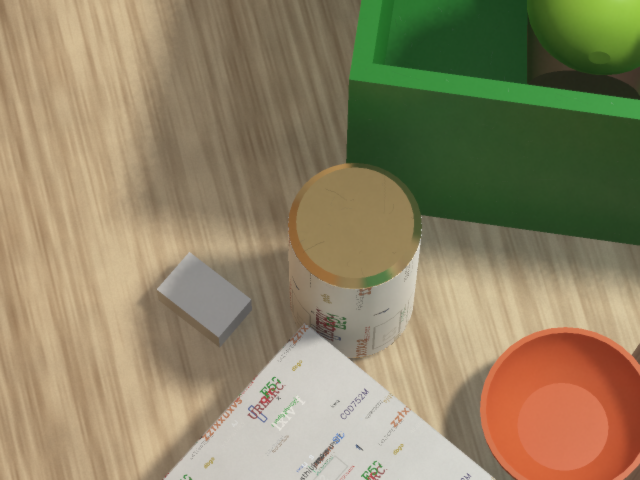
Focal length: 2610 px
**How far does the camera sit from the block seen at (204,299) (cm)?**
about 138 cm

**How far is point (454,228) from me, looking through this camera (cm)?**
about 141 cm

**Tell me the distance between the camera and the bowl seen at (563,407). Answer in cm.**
about 137 cm

